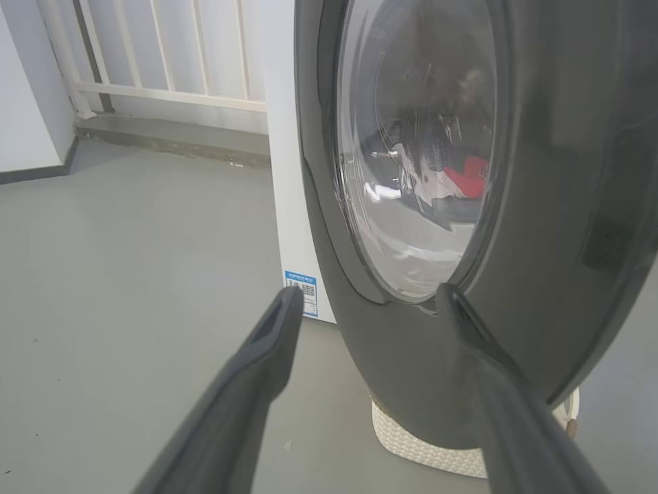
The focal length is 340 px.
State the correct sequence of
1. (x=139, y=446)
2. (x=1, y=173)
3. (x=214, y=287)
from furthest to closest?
(x=1, y=173)
(x=214, y=287)
(x=139, y=446)

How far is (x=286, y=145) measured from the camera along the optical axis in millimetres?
522

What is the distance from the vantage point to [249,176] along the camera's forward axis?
120.2 centimetres

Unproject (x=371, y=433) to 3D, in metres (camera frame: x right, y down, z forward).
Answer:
(0.068, 0.297, 0.511)

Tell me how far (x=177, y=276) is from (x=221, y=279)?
0.10 m

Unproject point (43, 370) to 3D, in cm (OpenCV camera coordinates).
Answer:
(-46.6, 20.2, 57.6)

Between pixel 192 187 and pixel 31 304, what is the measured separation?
21.32 inches

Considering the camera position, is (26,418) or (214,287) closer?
(26,418)

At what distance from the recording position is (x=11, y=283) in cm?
74.2

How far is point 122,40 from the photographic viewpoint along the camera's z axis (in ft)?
4.14

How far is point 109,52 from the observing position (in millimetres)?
1302

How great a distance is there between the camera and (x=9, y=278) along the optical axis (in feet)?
2.47

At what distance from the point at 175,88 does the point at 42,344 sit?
1011mm

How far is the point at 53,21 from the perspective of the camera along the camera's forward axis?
122.5cm

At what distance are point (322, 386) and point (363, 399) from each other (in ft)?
0.24

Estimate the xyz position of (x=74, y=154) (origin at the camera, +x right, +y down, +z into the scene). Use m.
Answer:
(-0.897, -0.326, 1.282)

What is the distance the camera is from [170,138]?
1.29m

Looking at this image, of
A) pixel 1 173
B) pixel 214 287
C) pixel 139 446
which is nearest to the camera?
pixel 139 446

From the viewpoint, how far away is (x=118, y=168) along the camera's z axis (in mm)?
1197

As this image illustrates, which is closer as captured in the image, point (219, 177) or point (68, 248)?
point (68, 248)

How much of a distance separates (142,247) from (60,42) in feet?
3.16

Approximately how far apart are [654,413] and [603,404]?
108mm

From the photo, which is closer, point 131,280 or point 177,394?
point 177,394
